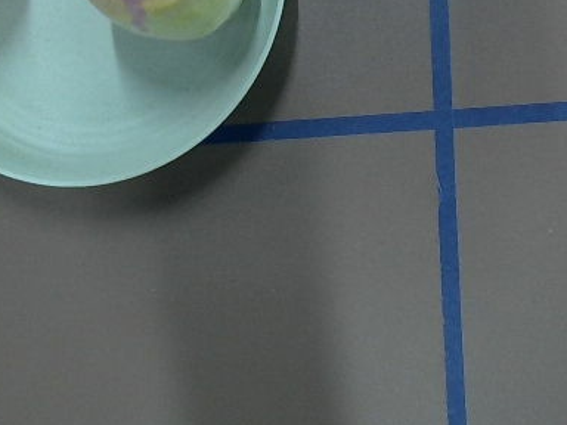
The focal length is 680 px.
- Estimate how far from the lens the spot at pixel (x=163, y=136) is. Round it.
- The spot at pixel (x=163, y=136) is at a depth of 37 centimeters.
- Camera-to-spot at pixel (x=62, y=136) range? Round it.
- The range from the camera to the spot at pixel (x=62, y=136) is 39 centimeters.
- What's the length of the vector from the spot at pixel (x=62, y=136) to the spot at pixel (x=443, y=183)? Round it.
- The distance from the spot at pixel (x=62, y=136) to the spot at pixel (x=443, y=183) is 21 centimeters.
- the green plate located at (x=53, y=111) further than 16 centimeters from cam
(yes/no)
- yes
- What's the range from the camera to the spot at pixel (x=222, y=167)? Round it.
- The spot at pixel (x=222, y=167) has a depth from the camera of 38 centimeters.
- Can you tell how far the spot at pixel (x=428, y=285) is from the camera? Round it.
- From the viewpoint of this photo, the spot at pixel (x=428, y=285) is 37 centimeters away.
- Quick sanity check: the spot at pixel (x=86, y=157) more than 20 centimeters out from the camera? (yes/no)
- yes
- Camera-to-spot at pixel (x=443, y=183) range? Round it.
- In camera coordinates, the spot at pixel (x=443, y=183) has a depth of 36 centimeters.
